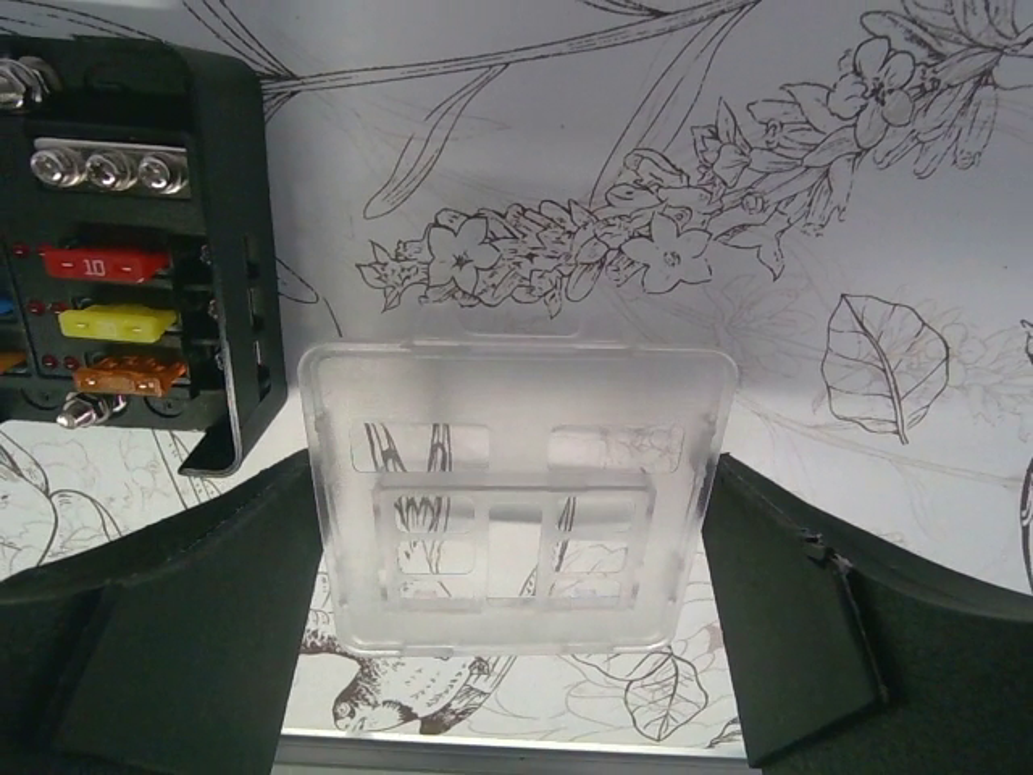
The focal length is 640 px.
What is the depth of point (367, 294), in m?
0.160
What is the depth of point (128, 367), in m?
0.137
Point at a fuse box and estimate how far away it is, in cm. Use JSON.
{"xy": [141, 305], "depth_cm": 13.3}
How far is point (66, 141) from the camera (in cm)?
12.1
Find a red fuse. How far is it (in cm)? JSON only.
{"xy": [108, 265], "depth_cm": 12.2}
